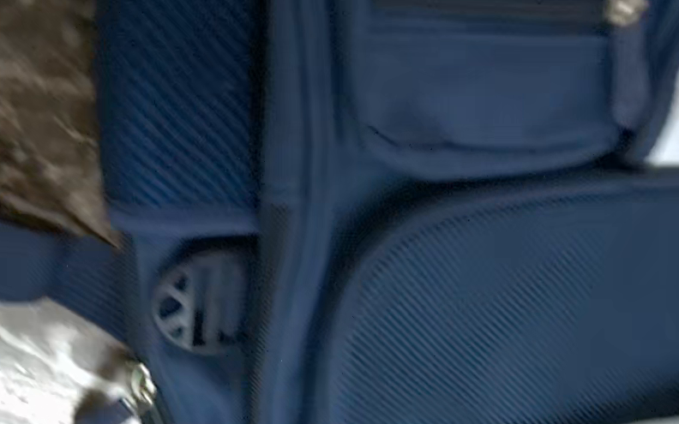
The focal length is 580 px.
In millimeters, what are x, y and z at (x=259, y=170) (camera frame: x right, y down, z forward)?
(-23, -10, 157)

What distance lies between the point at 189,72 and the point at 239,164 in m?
0.025

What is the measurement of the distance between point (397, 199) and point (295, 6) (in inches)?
2.33

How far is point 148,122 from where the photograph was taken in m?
0.141

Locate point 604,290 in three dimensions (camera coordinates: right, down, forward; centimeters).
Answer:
(9.2, 2.9, 22.4)

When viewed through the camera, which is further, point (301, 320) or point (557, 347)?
point (557, 347)

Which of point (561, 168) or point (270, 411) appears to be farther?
point (561, 168)

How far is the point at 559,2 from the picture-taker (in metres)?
0.185

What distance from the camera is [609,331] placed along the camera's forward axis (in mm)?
229

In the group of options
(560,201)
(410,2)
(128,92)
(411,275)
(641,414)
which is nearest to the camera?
(128,92)

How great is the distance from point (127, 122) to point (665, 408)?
0.783 feet

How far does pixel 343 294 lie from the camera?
0.174m

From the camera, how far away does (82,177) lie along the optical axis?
0.176 meters

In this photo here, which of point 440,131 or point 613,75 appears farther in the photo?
point 613,75

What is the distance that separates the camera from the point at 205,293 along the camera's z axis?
0.160m

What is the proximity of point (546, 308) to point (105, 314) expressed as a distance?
6.05 inches

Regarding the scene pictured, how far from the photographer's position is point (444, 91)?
17.4cm

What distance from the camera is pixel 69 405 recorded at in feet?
0.612

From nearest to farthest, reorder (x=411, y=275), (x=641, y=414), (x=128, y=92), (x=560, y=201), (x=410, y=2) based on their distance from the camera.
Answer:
(x=128, y=92), (x=410, y=2), (x=411, y=275), (x=560, y=201), (x=641, y=414)

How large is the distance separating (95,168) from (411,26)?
0.101 m

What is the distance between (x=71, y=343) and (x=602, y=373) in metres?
0.197

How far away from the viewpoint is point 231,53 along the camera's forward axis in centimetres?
14.9

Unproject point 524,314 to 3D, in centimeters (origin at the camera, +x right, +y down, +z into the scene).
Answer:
(6.2, 3.5, 21.1)
